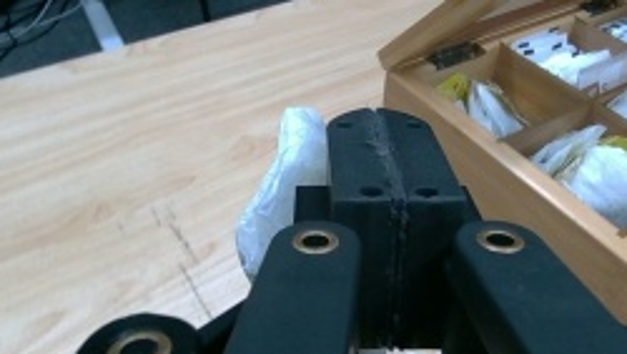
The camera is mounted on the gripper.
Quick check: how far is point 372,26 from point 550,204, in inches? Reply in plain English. As the crow flies, point 372,26 to point 550,204 is 12.2 in.
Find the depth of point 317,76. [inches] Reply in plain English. Relative to the camera, point 317,76 sits at a depth of 17.2 in.
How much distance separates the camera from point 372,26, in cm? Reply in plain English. Point 372,26 appears at a camera distance of 49.7 cm.
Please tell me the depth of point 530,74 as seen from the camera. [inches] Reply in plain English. Point 530,74 appears at a camera distance of 12.4 in.
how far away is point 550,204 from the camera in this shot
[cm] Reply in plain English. From where the picture was taken, point 550,204 is about 23.0 cm away.
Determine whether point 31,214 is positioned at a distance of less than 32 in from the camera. yep
